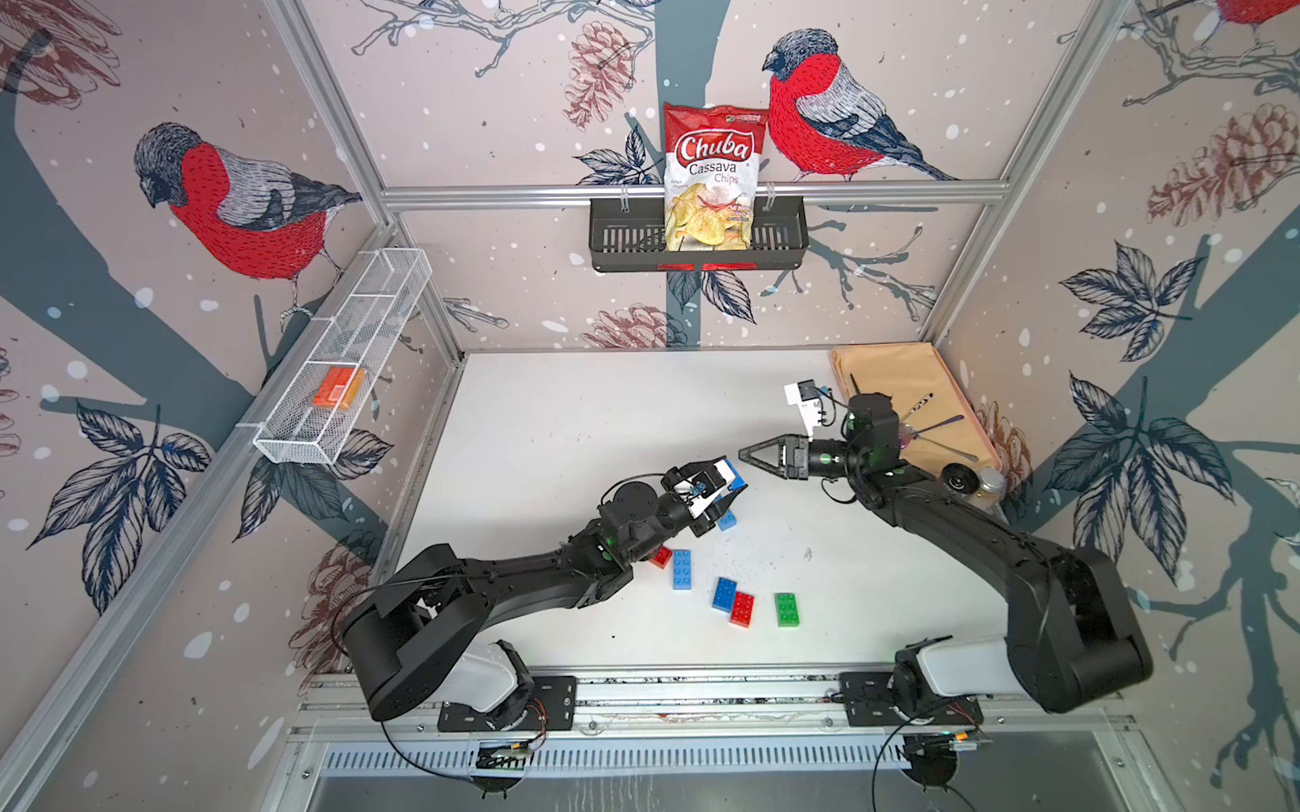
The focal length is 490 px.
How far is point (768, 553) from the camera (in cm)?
90.0
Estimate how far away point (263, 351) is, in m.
0.703
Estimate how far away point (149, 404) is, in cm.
54.8
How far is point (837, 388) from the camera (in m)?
1.163
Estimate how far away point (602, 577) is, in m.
0.609
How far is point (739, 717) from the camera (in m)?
0.736
